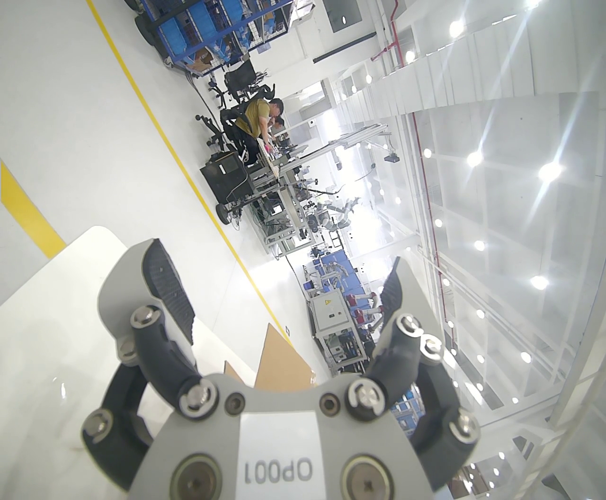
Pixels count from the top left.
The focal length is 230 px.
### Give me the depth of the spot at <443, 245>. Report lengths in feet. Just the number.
20.0

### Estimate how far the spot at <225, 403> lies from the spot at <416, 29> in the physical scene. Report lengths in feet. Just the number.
23.5

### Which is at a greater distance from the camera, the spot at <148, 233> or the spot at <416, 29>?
spot at <416, 29>

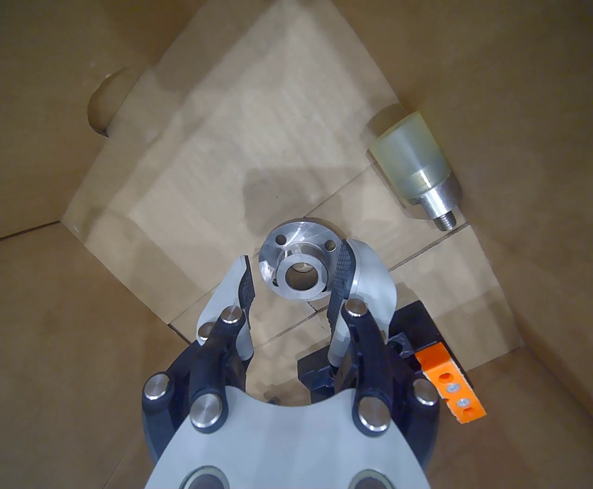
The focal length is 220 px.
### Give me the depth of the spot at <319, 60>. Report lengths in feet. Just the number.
0.4

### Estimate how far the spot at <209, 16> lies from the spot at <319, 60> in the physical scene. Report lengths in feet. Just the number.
0.2

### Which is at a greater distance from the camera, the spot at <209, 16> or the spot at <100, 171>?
spot at <100, 171>

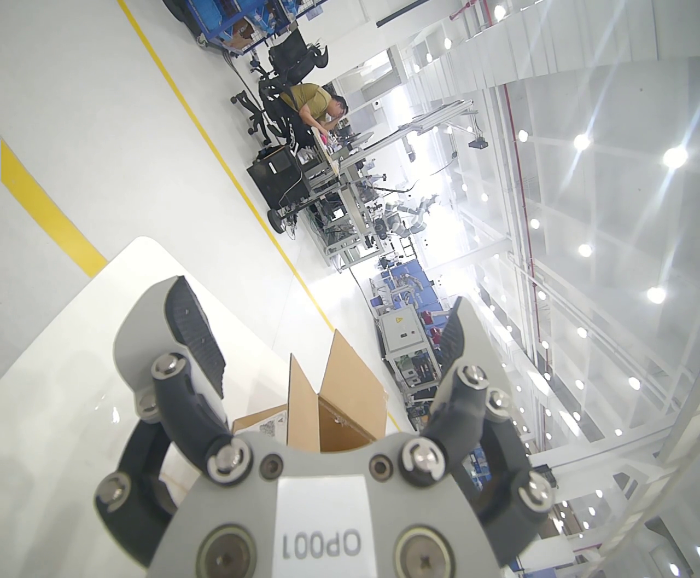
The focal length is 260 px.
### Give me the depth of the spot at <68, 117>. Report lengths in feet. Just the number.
3.4

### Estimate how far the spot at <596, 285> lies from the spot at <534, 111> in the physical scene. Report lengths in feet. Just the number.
10.6

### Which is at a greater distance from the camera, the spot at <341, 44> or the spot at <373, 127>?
spot at <373, 127>

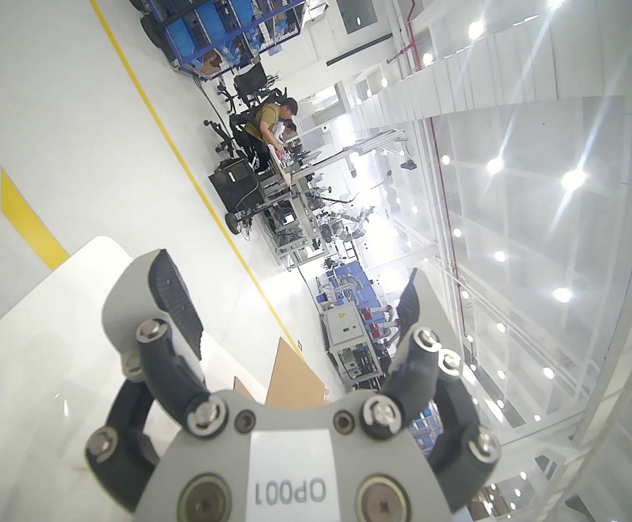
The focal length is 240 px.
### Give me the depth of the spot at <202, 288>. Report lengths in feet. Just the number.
6.0

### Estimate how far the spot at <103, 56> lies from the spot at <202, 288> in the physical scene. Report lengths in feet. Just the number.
6.3

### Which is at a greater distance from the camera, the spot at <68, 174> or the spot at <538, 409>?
spot at <538, 409>

